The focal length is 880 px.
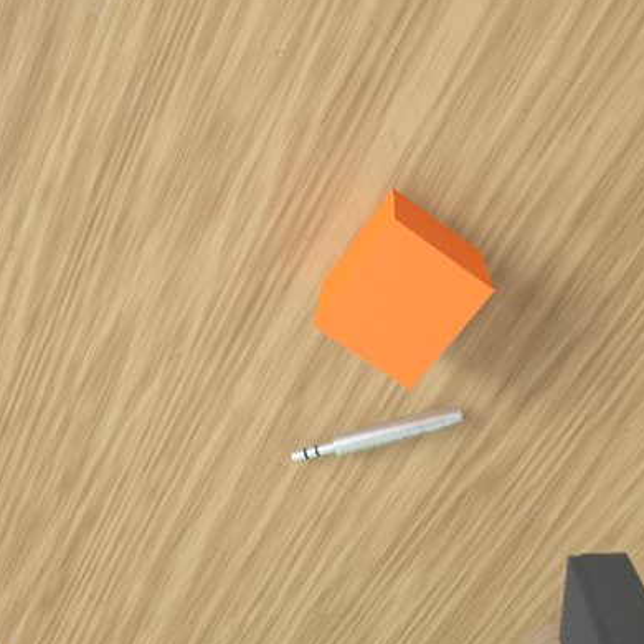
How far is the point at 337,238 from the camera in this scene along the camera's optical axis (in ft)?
0.80

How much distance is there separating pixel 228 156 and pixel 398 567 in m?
0.14

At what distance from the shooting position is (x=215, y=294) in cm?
25.2

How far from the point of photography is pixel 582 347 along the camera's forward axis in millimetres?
251

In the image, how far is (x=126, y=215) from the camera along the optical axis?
245mm

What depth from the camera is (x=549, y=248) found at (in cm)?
24.1

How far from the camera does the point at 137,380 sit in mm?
264

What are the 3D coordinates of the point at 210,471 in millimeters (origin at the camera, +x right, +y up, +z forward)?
(-35, -46, 274)

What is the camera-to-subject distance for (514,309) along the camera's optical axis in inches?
9.77

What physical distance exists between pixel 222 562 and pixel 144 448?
0.156ft

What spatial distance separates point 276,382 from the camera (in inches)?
10.29

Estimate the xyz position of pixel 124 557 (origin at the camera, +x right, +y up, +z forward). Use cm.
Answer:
(-6.4, -7.7, 28.9)
